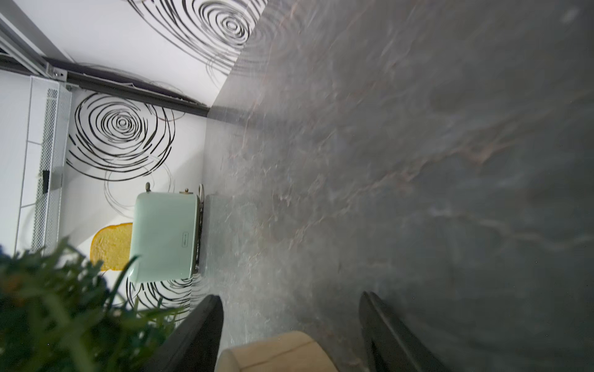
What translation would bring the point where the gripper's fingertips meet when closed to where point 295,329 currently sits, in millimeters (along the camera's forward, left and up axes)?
(53, -3, -45)

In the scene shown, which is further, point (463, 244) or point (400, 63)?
point (400, 63)

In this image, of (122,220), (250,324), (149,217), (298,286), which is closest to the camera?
(298,286)

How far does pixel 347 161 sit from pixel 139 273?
2.067 feet

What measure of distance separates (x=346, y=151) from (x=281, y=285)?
4.53 inches

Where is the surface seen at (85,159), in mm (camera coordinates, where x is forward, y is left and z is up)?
(618, 614, 71)

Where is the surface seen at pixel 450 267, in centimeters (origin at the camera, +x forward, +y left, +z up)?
(7.1, -5.5, -2.6)

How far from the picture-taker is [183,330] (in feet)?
0.23

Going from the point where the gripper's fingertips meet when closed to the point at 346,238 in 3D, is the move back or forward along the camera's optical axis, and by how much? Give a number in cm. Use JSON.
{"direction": "forward", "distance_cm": 1.8}

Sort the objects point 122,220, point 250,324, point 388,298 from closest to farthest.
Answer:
point 388,298 → point 250,324 → point 122,220

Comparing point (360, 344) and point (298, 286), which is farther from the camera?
point (298, 286)

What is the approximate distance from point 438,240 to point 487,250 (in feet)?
0.04

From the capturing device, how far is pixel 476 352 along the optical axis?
0.06 m

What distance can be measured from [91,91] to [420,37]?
865mm

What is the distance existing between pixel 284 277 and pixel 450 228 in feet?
0.42

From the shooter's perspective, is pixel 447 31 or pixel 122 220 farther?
pixel 122 220

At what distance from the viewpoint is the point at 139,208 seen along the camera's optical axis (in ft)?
1.74

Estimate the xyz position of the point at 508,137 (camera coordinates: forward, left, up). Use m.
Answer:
(0.061, -0.064, 0.013)

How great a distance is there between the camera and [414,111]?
8.6cm

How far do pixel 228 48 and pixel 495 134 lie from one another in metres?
0.49

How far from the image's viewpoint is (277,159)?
0.20m

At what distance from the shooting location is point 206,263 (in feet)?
1.63

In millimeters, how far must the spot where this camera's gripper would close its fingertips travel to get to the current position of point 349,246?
40

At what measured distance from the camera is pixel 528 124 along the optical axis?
58mm

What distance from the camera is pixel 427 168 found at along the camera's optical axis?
0.08m

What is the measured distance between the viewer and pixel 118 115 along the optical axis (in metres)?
0.65

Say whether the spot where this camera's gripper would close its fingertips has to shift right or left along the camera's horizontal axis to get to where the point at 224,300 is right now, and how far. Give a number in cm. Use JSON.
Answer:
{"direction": "left", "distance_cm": 10.5}
